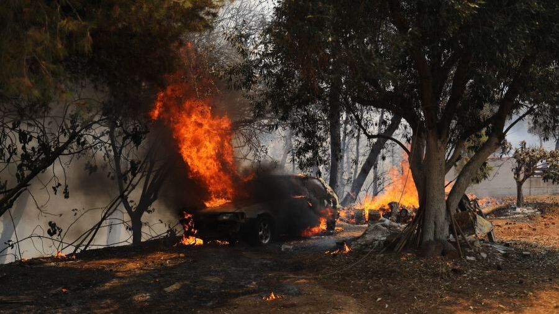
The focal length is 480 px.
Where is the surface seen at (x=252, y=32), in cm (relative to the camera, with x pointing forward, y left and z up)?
(2314, 130, 600)

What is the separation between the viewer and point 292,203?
13414 mm

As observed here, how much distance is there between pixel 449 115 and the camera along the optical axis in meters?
9.83

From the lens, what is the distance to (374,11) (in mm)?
9211

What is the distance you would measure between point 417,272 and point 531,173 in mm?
14413

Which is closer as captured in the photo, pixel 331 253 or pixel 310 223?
pixel 331 253

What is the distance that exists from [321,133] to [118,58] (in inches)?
238

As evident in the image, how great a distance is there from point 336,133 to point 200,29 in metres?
13.5

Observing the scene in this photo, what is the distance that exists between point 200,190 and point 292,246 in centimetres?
406

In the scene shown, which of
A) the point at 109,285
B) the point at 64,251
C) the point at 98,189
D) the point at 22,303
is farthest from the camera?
the point at 64,251

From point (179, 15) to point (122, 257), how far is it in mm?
6199

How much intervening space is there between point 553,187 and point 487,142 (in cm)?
2172

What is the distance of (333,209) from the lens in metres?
15.3

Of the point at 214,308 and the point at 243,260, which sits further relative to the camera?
the point at 243,260

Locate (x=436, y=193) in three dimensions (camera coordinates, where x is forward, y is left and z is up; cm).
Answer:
(983, -322, -74)

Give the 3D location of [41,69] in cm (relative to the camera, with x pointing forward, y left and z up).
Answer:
(566, 280, 103)

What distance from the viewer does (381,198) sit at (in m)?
26.1

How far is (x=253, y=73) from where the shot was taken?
11.5 metres

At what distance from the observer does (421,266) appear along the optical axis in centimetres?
884

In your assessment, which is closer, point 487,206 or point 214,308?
point 214,308

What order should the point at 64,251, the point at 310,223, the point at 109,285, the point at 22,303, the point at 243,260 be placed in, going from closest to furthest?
the point at 22,303 → the point at 109,285 → the point at 243,260 → the point at 310,223 → the point at 64,251

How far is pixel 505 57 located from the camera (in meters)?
8.03

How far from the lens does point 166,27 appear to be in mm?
8102
